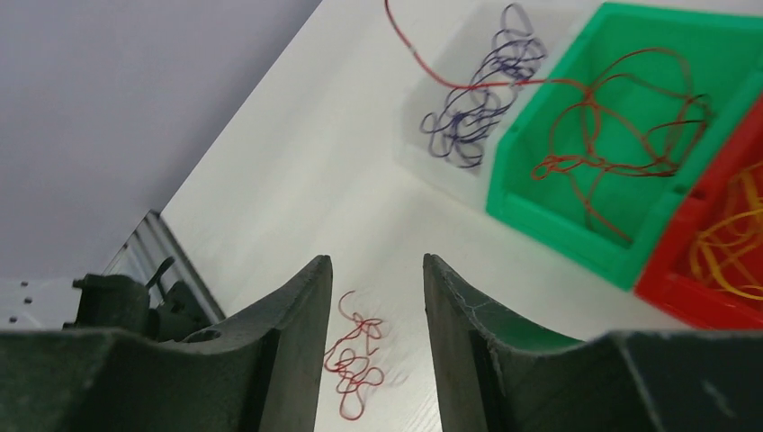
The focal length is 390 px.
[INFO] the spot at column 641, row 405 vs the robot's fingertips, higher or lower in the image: lower
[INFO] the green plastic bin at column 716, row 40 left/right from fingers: right: 8.8 inches
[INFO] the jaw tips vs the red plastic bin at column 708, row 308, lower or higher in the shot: higher
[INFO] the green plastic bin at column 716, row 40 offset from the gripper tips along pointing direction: 6.7 inches
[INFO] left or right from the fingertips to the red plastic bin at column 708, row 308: right
